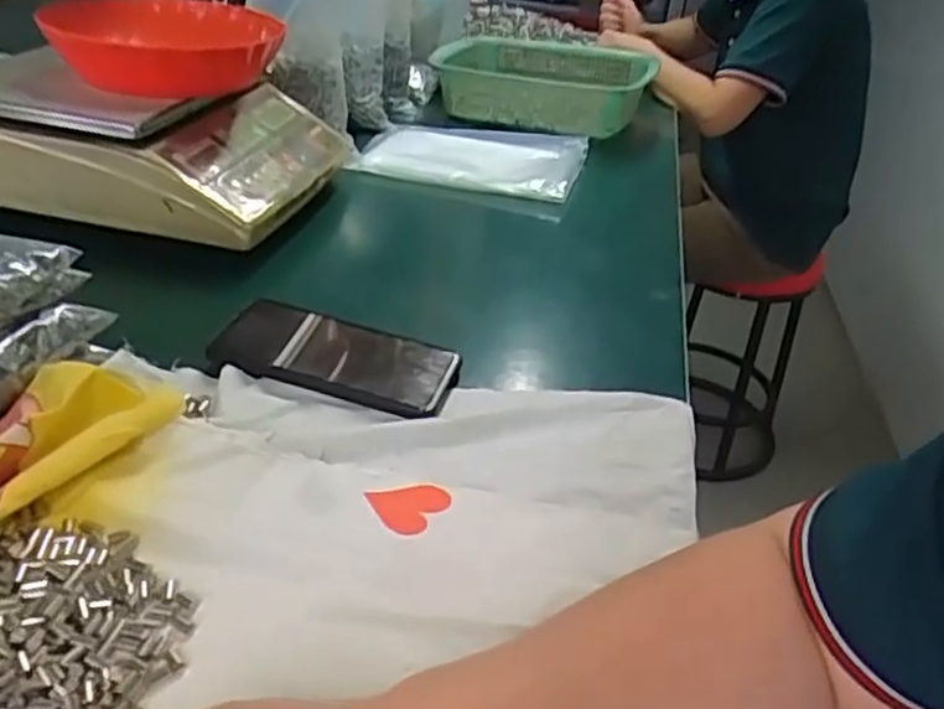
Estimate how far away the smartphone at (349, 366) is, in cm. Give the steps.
Edges: (223, 330), (452, 387)
Physical span parallel to the image plane ~ 16.4 cm
Span in pixels = sqrt((452 - 223)**2 + (387 - 330)**2) = 236 px
Focal length ~ 810 px
Depth = focal length * physical span / span in pixels = 810 * 16.4 / 236 = 56.3 cm
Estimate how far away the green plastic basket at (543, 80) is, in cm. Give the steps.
Edges: (428, 59), (646, 88)
Physical span parallel to the image plane ~ 31.5 cm
Span in pixels = sqrt((646 - 428)**2 + (88 - 59)**2) = 220 px
Depth = focal length * physical span / span in pixels = 810 * 31.5 / 220 = 116.0 cm
